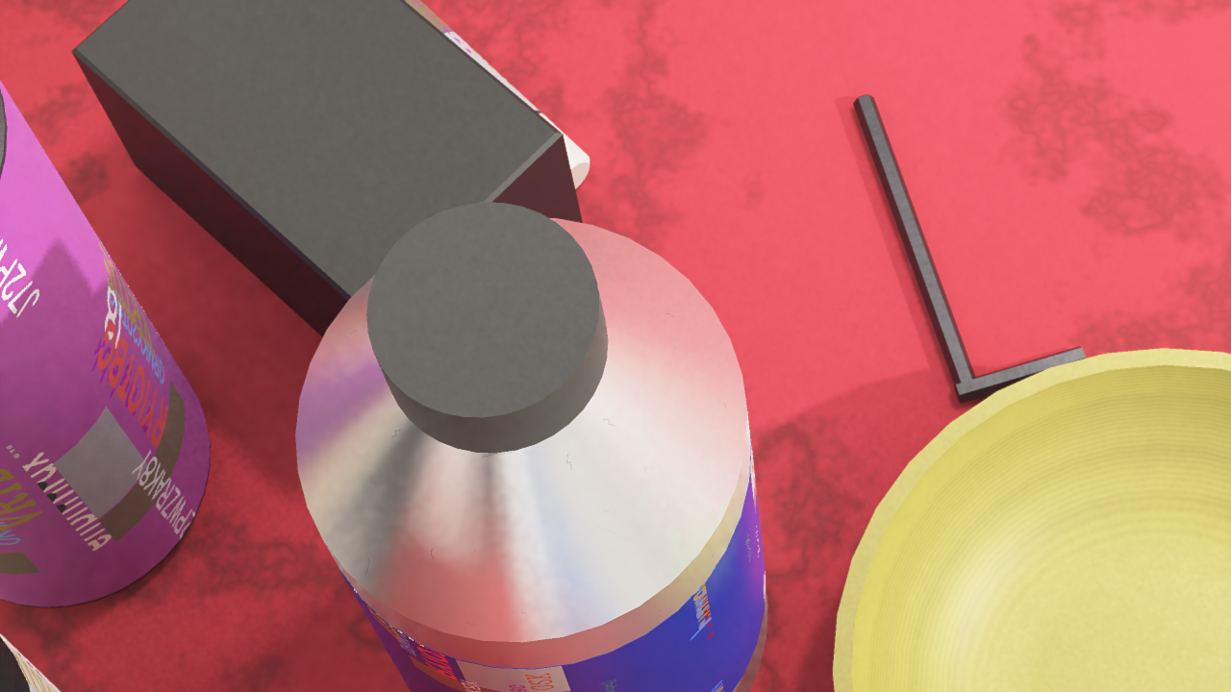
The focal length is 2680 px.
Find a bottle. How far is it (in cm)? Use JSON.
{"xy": [538, 463], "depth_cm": 35.3}
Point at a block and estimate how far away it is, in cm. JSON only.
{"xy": [316, 132], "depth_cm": 45.5}
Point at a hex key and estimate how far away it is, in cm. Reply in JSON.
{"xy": [931, 277], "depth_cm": 48.3}
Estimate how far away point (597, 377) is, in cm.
34.9
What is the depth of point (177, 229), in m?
0.50
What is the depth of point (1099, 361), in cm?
45.0
